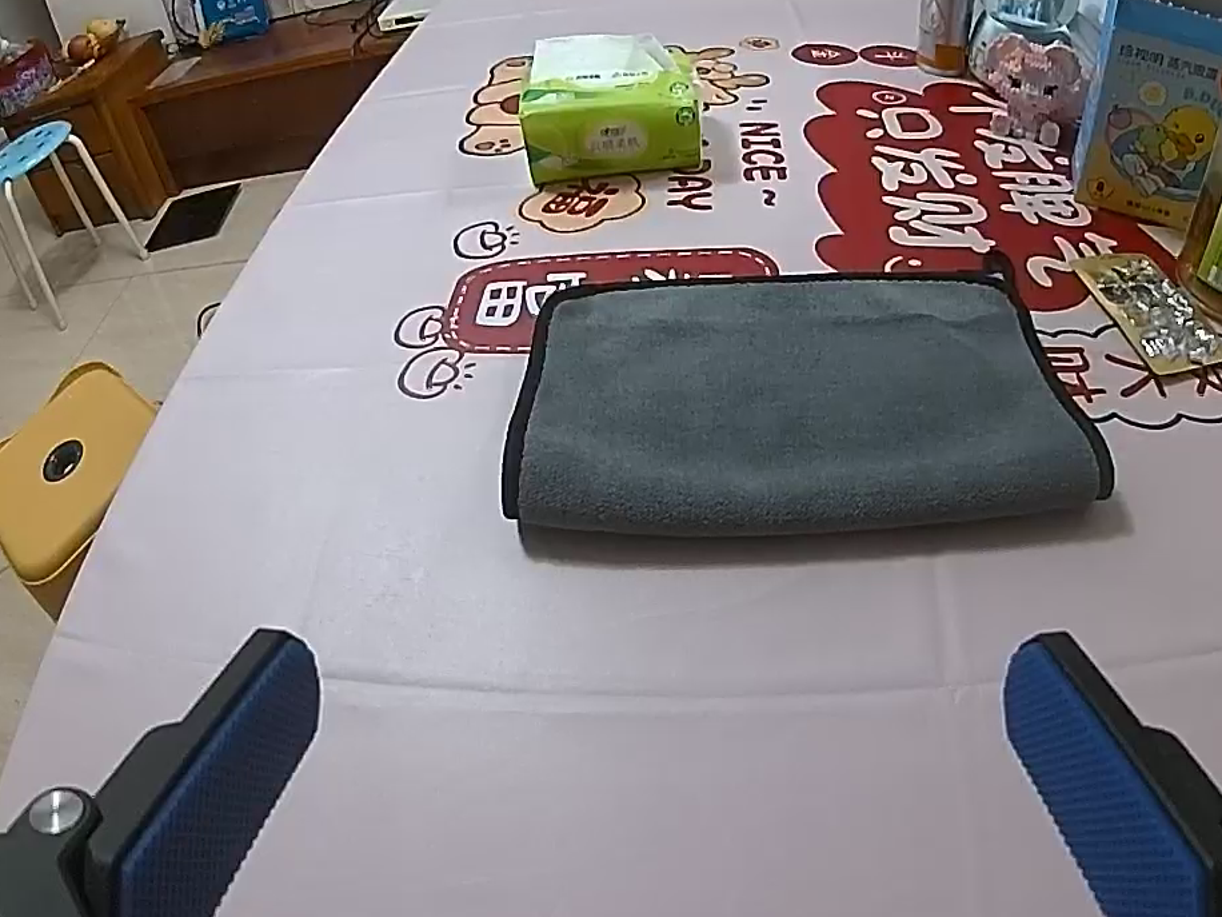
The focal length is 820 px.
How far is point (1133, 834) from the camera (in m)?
0.070
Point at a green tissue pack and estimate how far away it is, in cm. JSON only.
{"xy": [602, 107], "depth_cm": 57.2}
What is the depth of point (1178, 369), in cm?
43.0
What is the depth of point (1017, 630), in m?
0.338
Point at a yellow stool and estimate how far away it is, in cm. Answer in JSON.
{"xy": [39, 487], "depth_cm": 84.0}
